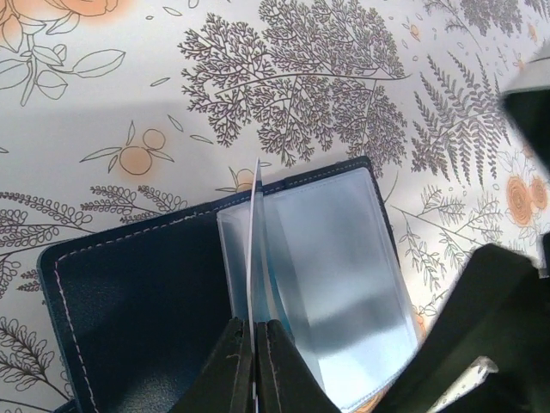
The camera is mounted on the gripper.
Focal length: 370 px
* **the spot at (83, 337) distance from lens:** 109 millimeters.
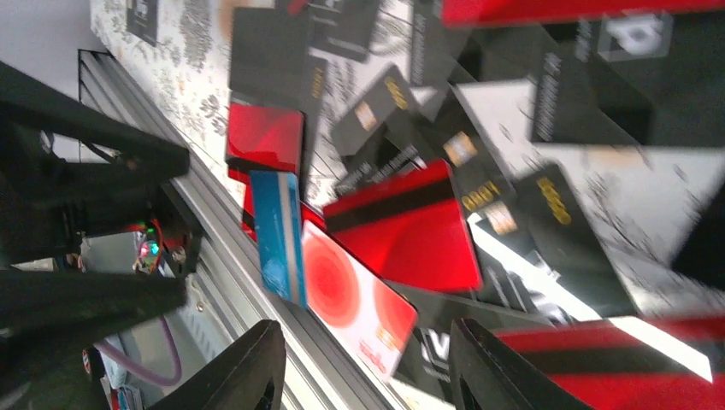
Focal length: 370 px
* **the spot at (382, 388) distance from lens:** 195 millimeters.
